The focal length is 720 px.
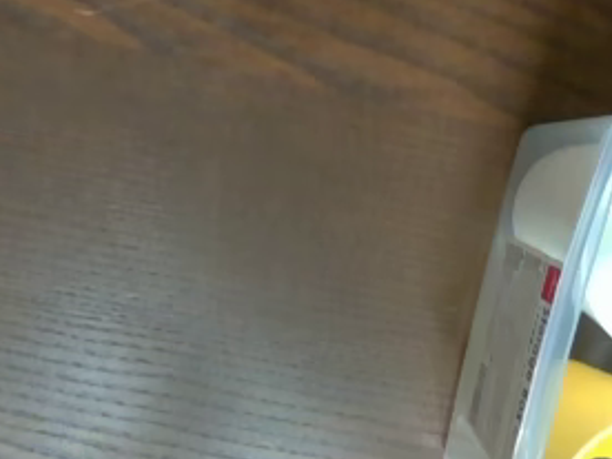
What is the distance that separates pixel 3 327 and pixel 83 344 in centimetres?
3.3

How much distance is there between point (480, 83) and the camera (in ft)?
0.99

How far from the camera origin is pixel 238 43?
288mm

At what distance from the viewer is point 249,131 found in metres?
0.29

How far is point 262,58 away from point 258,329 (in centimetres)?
11.3

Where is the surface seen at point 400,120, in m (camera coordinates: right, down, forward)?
(0.039, -0.045, 0.301)

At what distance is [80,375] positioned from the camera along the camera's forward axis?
0.994ft

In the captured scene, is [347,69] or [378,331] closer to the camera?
[347,69]

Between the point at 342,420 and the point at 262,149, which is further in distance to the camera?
the point at 342,420

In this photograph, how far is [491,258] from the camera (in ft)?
1.04

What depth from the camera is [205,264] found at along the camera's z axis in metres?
0.30

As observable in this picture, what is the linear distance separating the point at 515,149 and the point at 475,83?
34 millimetres

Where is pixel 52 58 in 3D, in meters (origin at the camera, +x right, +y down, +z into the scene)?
(-0.098, -0.066, 0.281)

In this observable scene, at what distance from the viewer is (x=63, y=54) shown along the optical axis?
0.28 meters

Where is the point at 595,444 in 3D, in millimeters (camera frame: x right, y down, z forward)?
(98, 73, 240)

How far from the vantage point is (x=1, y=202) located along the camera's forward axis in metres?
0.29

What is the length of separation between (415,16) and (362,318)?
5.06 inches

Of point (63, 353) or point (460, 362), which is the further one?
point (460, 362)

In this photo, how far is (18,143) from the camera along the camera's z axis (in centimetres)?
28.4

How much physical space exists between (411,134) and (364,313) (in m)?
0.08

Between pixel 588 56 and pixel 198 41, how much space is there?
164mm
